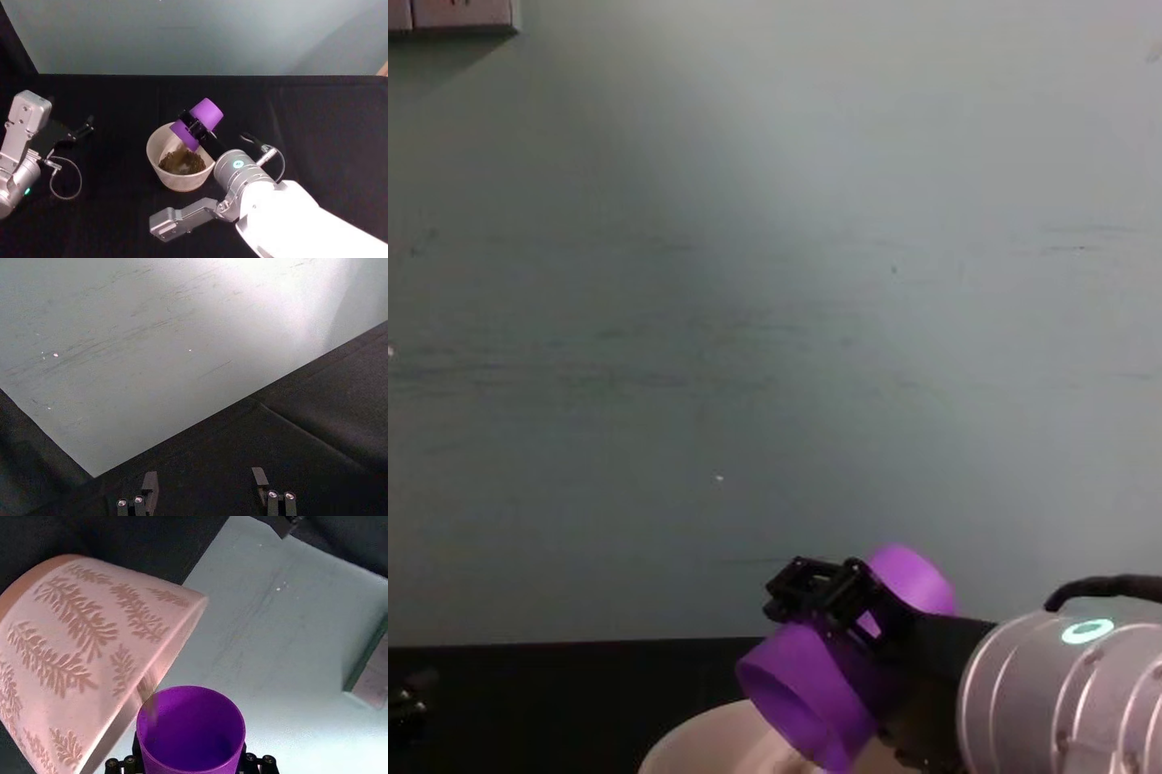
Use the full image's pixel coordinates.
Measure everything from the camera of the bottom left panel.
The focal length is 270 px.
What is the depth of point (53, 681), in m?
0.103
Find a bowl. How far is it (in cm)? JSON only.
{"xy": [81, 660], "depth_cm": 10.2}
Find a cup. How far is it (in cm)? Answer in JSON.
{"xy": [190, 738], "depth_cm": 16.3}
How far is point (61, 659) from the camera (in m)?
0.104
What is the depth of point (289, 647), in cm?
74.0
